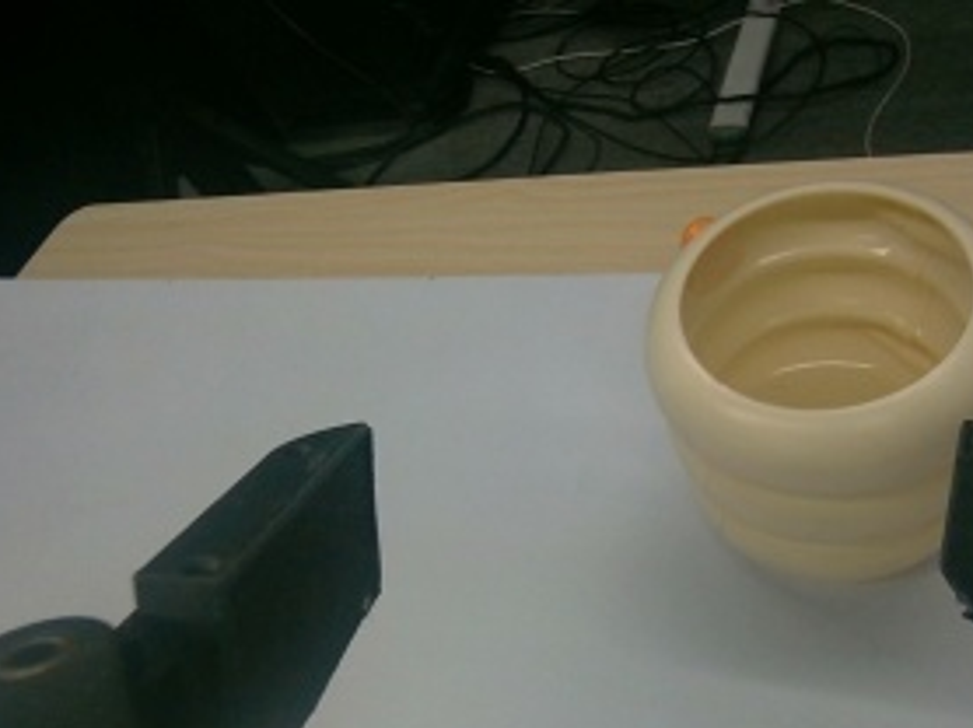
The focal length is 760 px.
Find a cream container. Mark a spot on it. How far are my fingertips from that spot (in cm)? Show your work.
Where the fingertips would meet: at (650, 463), depth ≈ 11.2 cm
Cream container: at (834, 320), depth ≈ 27.0 cm
Forward = object depth − fingertip depth = 27.0 − 11.2 = 15.8 cm
Right of the fingertips ≈ 7.8 cm
Down from the fingertips ≈ -4.2 cm
Straight-line distance = √(forward² + right² + down²) = √(15.8² + 7.8² + (-4.2)²) = 18.1 cm
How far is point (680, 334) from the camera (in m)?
0.21
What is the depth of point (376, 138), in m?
1.69
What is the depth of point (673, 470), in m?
0.30
